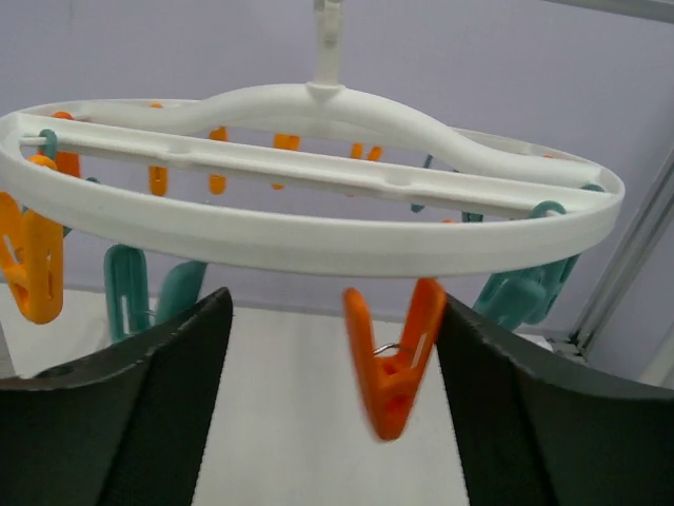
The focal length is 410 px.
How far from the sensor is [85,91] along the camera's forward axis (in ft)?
1.676

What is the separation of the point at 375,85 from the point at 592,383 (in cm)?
50.4

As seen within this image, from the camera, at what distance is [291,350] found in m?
0.579

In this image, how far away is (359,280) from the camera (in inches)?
25.94

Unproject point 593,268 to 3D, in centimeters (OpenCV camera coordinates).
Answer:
(41.7, 2.6, 66.9)

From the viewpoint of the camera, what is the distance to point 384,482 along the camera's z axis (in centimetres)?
43.4

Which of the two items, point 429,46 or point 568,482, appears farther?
point 429,46

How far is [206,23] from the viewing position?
479mm

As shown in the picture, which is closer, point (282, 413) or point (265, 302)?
point (282, 413)

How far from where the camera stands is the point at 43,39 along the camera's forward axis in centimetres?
48.2

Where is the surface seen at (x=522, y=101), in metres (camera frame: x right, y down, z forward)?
(0.239, -0.195, 0.531)

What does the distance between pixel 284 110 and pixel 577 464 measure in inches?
9.08

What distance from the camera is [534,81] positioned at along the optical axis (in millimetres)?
519

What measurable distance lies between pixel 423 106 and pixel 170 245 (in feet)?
1.591

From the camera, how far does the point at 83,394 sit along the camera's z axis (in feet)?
0.207

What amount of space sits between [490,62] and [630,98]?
198 millimetres

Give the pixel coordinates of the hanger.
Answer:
[317,237]
